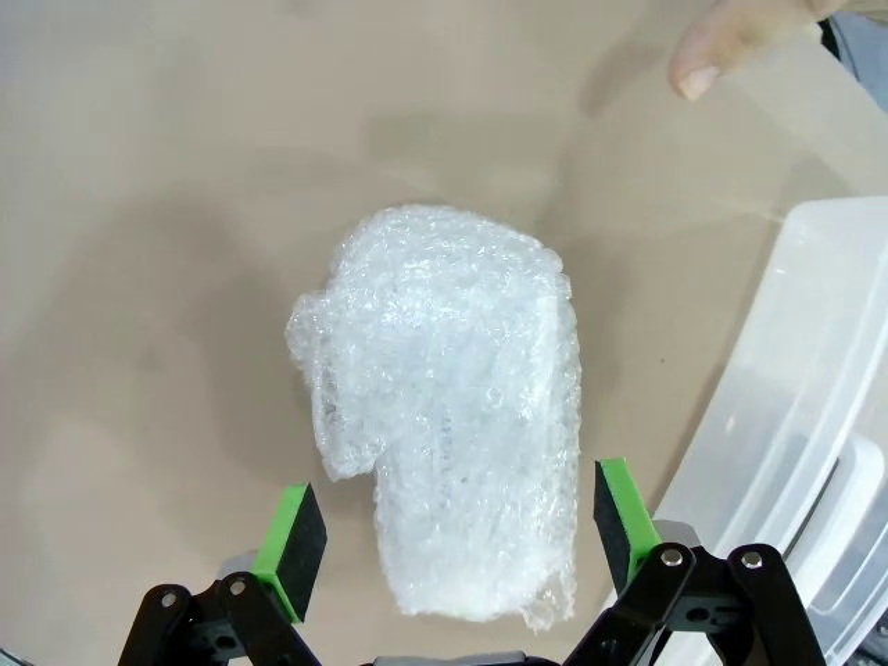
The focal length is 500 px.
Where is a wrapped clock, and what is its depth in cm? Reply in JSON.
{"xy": [446, 403], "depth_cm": 13.8}
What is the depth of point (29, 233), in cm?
16.8
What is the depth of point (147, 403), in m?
0.201
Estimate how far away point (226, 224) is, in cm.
18.7
